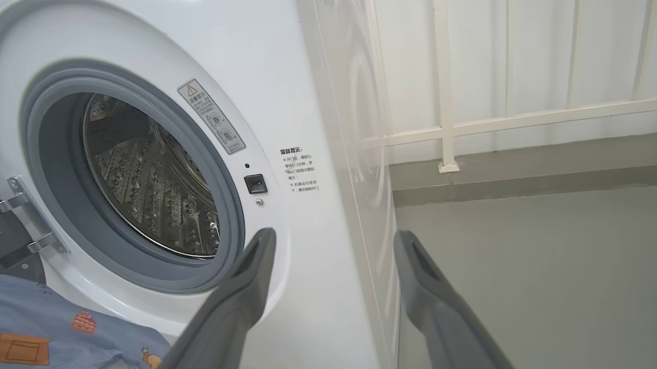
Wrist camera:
The white railing @ (447, 91) has a depth from the camera of 92.0 centimetres.
Pixel (207, 135) has a depth from the camera of 31.0 centimetres.
Pixel (156, 216) has a depth from the camera of 63.4 centimetres.
Pixel (63, 171) has a depth from the camera of 42.8 centimetres.
